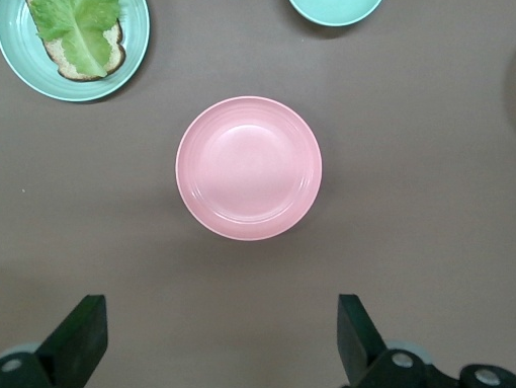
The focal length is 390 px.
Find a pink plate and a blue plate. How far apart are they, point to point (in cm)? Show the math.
Pink plate: at (248, 166), depth ≈ 55.4 cm
Blue plate: at (23, 50), depth ≈ 52.8 cm
Gap in the image plane ≈ 34.4 cm
Depth gap = 55.4 - 52.8 = 2.6 cm
Distance = √(gap in the image plane² + depth gap²) = √(34.4² + 2.6²) = 34.5 cm
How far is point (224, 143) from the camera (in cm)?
54.9
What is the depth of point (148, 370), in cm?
59.1
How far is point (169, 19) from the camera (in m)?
0.54
